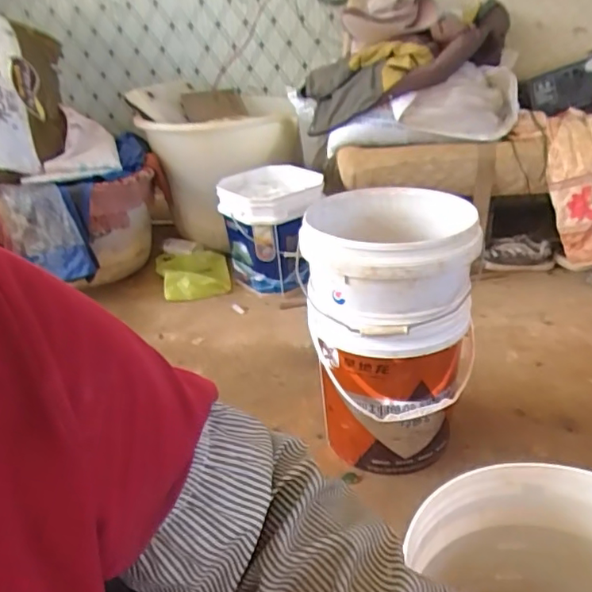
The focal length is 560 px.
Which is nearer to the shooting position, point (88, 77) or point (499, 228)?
point (499, 228)

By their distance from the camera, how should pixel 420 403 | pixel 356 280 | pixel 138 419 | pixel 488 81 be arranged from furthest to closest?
pixel 488 81 > pixel 420 403 > pixel 356 280 > pixel 138 419

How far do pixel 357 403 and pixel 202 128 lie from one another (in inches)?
39.87

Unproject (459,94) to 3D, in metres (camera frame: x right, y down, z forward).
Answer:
(0.447, -0.554, 1.539)

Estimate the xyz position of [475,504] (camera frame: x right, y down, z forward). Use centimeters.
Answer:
(20.8, 24.1, 64.9)

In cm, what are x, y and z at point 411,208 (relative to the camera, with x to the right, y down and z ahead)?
(22.2, -16.9, 108.0)

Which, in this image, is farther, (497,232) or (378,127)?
(497,232)

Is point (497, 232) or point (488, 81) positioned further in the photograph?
point (497, 232)

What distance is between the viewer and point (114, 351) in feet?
0.853

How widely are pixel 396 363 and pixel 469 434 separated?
35.5 cm

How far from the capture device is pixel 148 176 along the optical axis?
5.921 ft

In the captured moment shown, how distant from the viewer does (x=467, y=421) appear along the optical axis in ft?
3.986

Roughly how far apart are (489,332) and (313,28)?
126.8 centimetres

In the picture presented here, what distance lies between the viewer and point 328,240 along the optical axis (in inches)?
35.88

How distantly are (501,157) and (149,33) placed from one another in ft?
4.628

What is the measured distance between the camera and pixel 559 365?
1.355m

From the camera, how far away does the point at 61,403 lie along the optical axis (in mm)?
210

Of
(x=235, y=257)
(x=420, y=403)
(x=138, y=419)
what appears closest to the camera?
(x=138, y=419)

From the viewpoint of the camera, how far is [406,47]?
150.3 cm

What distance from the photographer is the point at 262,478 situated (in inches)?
13.48

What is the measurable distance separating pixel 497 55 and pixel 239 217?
33.62 inches

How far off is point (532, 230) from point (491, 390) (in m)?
0.896

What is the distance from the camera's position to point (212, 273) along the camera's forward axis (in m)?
1.825
